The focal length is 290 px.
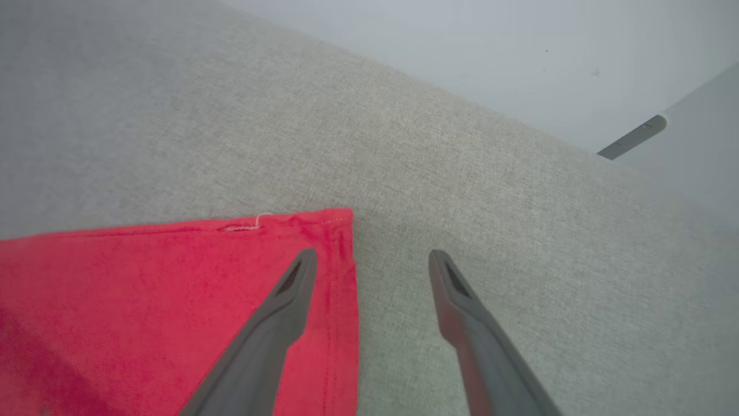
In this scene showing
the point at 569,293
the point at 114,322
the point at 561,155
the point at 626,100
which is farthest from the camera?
the point at 626,100

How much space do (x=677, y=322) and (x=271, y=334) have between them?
30.0 cm

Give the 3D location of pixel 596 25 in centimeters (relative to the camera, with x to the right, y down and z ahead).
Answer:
(24.1, -19.3, 29.5)

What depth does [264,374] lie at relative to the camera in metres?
0.06

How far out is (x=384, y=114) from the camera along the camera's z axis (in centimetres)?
23.9

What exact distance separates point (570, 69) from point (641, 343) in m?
0.31

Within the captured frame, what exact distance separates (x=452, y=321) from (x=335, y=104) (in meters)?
0.20

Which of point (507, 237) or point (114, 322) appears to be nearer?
point (114, 322)

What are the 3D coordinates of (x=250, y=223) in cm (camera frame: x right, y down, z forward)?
(-7.7, 1.1, 18.7)

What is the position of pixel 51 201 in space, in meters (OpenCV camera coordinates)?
(-0.206, -0.003, 0.177)

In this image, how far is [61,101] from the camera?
204 millimetres

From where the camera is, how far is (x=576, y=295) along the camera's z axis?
7.97 inches

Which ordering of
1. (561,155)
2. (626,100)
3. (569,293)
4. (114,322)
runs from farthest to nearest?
(626,100)
(561,155)
(569,293)
(114,322)

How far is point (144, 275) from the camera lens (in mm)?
170

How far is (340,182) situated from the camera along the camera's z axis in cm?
20.6

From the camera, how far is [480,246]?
20.4cm

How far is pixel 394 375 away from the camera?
0.17m

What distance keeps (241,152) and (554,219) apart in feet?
0.79

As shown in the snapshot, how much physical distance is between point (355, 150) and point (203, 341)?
157 mm

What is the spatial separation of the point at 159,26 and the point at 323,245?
0.25 m

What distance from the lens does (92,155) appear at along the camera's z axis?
191 mm

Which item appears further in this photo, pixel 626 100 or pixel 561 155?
pixel 626 100
